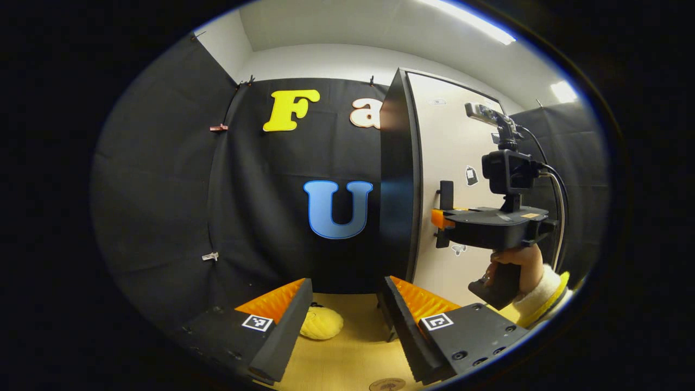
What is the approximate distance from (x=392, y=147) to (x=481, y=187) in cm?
30.0

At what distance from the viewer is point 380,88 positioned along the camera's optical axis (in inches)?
36.18

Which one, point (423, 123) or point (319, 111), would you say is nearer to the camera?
point (423, 123)

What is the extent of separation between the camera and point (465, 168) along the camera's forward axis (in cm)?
33.4

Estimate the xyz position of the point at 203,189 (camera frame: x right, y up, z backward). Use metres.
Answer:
(-0.708, 0.042, -0.651)

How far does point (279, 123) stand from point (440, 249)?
927mm

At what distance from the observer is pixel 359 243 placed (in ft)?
2.656

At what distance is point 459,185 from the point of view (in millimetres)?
334

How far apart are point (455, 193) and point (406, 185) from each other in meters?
0.119

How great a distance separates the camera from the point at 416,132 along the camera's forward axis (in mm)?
342

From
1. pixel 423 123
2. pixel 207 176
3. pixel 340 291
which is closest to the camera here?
pixel 423 123

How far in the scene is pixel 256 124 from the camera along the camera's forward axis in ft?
2.550

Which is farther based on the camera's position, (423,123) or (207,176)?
(207,176)

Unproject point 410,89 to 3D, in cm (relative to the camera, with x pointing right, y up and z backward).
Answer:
(16.6, 31.6, -34.5)

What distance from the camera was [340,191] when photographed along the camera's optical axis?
813 millimetres

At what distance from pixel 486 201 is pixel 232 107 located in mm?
1277

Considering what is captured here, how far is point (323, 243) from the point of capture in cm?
80.1

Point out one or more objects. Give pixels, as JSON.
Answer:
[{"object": "coaster", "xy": [386, 384]}]
